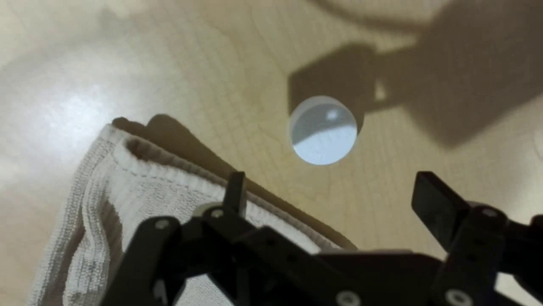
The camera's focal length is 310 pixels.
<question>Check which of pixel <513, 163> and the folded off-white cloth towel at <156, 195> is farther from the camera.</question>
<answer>pixel <513, 163></answer>
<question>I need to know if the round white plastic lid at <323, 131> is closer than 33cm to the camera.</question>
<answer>Yes</answer>
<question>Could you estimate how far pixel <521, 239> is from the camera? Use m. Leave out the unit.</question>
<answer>0.111</answer>
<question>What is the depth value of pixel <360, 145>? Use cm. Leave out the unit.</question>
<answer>22.6</answer>
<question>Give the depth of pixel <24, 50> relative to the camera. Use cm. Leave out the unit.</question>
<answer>18.2</answer>
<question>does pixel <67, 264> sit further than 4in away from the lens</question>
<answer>Yes</answer>
